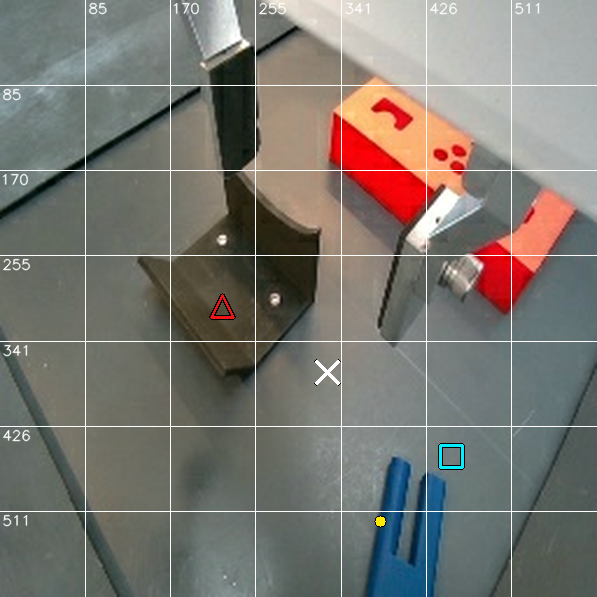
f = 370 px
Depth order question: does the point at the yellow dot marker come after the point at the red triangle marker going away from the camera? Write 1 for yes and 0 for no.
0
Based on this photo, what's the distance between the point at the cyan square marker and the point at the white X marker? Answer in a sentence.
A string stretched from the point at the cyan square marker to the point at the white X marker would measure 109 mm.
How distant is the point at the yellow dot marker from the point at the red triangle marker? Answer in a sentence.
The distance from the point at the red triangle marker to the point at the yellow dot marker is 186 mm.
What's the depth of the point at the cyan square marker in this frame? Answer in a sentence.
The estimated depth of the point at the cyan square marker from the camera is 283 mm.
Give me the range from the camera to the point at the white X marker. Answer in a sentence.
The depth at the point at the white X marker is 313 mm.
